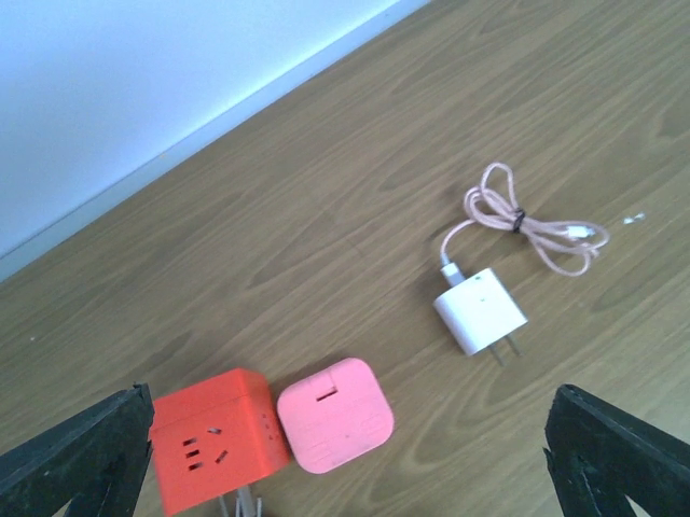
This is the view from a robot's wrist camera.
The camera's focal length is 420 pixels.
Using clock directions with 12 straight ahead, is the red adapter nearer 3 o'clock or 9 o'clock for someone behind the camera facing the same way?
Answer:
9 o'clock.
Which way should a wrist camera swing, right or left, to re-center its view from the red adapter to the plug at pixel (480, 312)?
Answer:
Right.
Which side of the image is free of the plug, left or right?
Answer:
Left.
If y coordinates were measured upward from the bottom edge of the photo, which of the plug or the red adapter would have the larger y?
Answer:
The plug.
